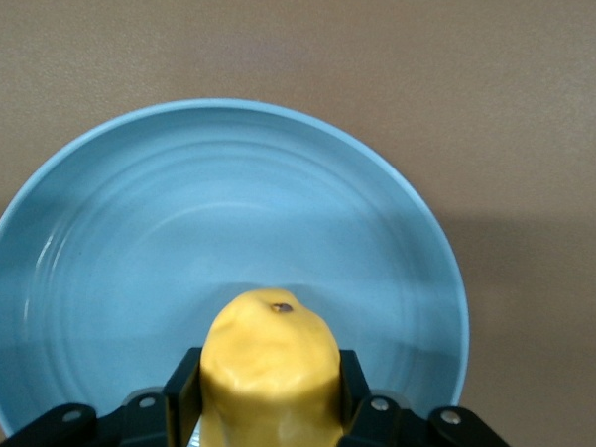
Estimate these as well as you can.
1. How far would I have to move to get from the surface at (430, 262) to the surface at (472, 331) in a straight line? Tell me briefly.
Best guess: 5.0 cm.
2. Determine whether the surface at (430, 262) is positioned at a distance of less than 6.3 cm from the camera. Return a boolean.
false
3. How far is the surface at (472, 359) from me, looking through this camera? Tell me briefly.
About 17.9 cm.
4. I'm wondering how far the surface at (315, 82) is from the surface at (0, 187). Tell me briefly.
Roughly 14.5 cm.
